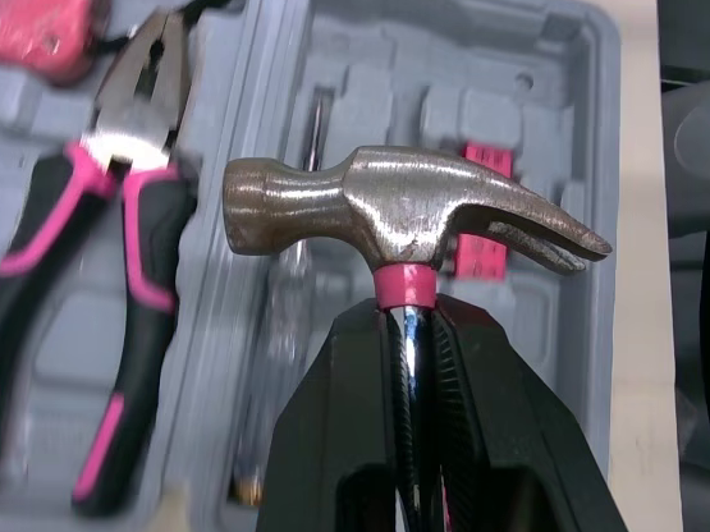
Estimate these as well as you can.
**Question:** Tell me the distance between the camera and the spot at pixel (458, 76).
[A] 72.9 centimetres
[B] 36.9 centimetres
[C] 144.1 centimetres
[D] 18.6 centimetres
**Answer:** [D]

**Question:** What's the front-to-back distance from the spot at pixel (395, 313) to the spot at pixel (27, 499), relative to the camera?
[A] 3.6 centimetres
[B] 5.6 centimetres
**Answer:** [B]

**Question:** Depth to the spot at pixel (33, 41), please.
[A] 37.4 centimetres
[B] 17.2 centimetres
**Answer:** [B]

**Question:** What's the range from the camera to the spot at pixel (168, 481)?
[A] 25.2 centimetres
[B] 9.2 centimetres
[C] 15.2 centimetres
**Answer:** [C]

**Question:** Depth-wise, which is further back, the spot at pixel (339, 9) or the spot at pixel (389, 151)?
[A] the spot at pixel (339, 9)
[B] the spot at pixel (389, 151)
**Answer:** [A]

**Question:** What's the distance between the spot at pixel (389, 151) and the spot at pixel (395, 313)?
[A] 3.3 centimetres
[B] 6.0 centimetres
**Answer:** [A]

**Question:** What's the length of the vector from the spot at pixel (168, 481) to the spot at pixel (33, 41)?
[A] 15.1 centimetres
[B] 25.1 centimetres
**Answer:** [A]

